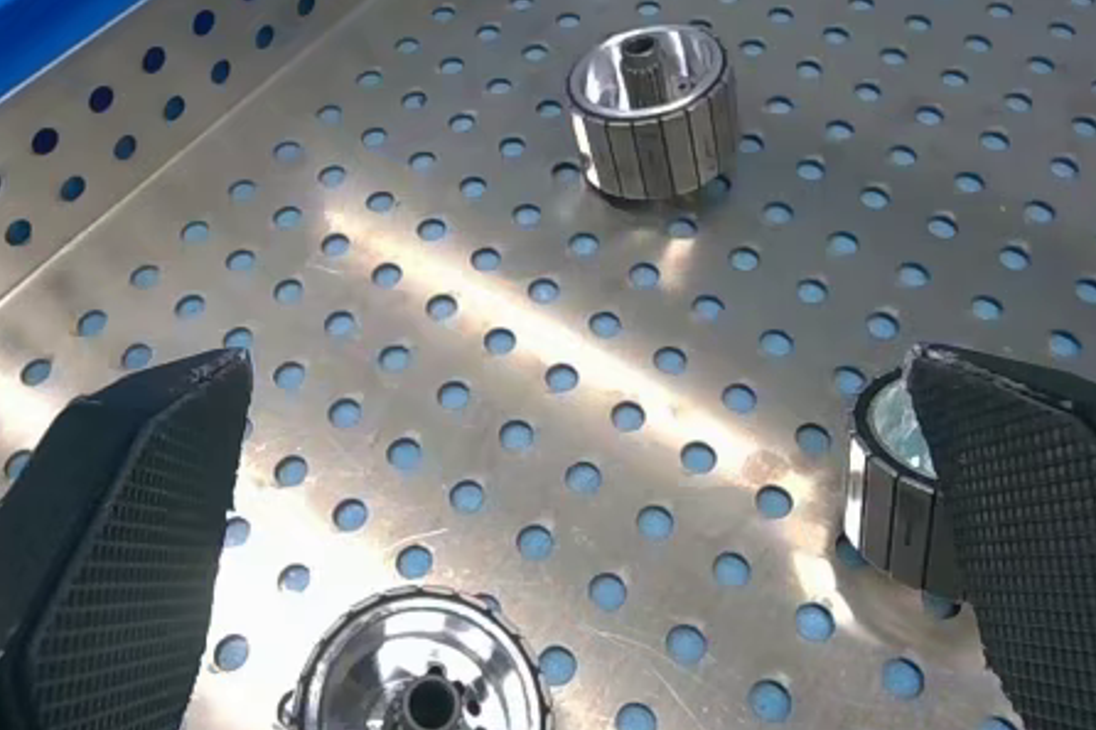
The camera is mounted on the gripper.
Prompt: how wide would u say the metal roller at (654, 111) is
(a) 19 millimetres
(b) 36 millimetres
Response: b

